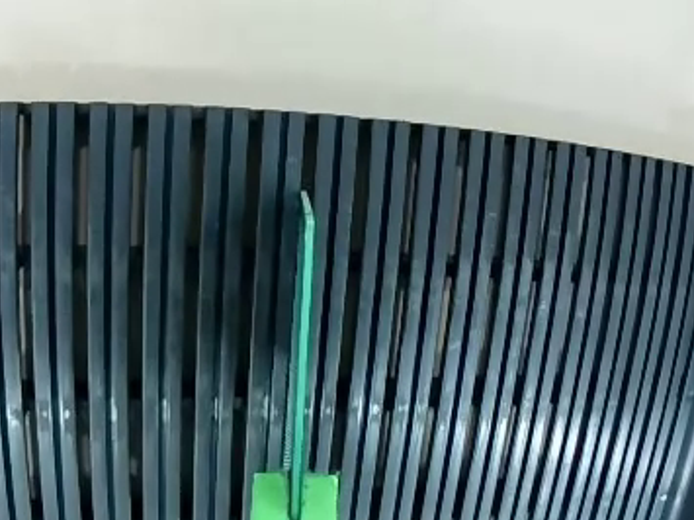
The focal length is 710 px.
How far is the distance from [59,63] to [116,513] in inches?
5.52

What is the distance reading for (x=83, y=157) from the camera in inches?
7.16

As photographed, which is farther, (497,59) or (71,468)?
(497,59)

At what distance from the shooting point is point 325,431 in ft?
0.70

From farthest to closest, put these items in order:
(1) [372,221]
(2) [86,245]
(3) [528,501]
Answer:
1. (3) [528,501]
2. (1) [372,221]
3. (2) [86,245]

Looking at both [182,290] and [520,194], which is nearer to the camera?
[182,290]

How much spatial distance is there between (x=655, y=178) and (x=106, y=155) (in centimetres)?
18.4

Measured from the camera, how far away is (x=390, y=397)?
0.22 metres

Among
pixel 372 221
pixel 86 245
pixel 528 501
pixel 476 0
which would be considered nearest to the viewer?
pixel 86 245

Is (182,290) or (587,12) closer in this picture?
(182,290)

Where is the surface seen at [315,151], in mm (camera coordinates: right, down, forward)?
(-9, -31, 200)

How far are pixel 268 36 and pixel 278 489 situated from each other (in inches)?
5.39

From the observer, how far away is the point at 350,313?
212mm

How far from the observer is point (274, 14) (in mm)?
208

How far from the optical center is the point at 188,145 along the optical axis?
0.610ft

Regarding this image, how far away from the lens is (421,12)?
0.22m

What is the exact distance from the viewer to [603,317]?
0.24m

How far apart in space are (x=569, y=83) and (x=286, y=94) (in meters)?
0.10

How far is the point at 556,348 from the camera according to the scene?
0.762ft

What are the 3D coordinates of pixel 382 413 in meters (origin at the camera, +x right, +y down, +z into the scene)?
(0.012, 0.049, 0.219)

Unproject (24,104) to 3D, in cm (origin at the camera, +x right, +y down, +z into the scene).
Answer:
(-8.7, -4.5, 17.6)

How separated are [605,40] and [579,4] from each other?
16mm

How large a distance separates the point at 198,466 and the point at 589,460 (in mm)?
144
